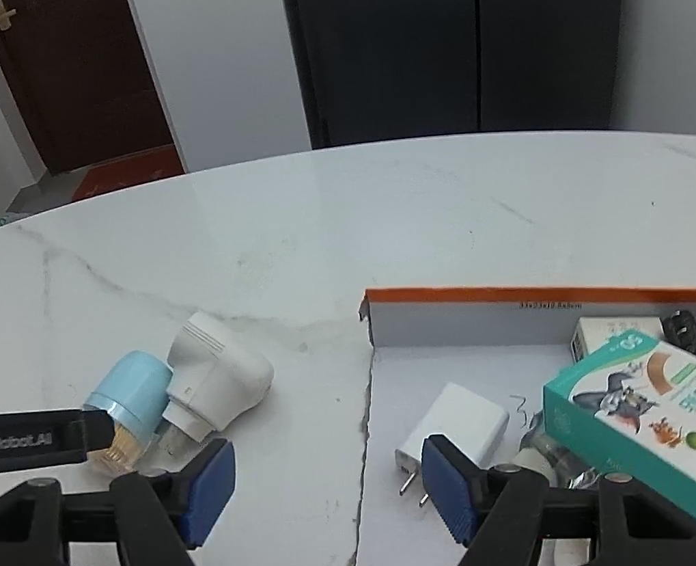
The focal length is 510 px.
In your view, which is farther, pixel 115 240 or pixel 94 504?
pixel 115 240

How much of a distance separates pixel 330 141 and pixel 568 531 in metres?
1.339

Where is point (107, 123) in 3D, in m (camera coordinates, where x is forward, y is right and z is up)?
(2.095, -1.093, 0.757)

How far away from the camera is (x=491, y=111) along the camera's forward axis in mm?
1296

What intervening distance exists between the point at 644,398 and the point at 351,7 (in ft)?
3.769

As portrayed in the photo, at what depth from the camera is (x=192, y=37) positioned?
108.6 centimetres

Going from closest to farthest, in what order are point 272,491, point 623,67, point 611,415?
point 611,415, point 272,491, point 623,67

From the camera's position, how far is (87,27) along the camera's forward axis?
1.774 metres

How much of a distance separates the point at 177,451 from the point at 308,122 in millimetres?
1118

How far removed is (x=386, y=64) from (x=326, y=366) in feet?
3.499

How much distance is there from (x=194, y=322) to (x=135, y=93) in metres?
2.108

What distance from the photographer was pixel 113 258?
0.448m

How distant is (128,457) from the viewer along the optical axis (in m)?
0.257

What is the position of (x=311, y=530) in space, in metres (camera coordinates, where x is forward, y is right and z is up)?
(0.245, -0.019, -0.129)

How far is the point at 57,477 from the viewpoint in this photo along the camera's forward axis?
0.280 metres

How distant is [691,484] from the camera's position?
0.148m

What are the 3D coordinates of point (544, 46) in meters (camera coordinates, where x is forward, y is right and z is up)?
(1.156, 0.510, 0.618)

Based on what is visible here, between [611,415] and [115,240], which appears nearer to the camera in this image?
[611,415]

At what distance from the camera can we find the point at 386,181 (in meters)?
0.479

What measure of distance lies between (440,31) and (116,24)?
4.680 feet

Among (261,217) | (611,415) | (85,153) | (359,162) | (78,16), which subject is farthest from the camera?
(85,153)

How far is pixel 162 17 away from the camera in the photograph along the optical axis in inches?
40.92

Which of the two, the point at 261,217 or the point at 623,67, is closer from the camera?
the point at 261,217
